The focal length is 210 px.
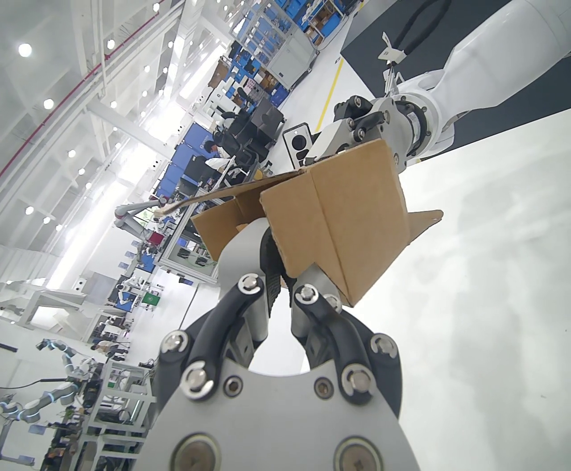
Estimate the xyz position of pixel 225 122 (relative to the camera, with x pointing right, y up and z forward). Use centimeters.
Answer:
(-105.2, 231.0, 419.0)

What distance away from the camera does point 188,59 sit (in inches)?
289.82

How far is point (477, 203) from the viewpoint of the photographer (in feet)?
1.36

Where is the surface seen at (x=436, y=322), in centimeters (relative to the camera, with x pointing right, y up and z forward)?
(29.6, -15.9, 38.8)

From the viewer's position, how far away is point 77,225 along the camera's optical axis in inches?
276.73

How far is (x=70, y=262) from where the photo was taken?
6994 mm

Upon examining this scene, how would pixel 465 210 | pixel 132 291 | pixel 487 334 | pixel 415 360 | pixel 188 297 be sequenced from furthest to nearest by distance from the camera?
1. pixel 132 291
2. pixel 188 297
3. pixel 465 210
4. pixel 415 360
5. pixel 487 334

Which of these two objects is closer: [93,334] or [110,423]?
[110,423]

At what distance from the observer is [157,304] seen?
641.1cm

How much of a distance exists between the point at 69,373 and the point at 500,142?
15.942ft

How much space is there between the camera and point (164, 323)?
477.8 centimetres

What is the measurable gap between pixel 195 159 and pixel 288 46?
408.2 cm

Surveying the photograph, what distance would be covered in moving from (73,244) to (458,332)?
996.8cm

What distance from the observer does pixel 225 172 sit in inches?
120.23

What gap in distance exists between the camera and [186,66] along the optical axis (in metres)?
7.43

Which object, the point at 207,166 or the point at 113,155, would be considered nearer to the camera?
the point at 207,166

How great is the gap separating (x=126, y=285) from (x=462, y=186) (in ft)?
27.93
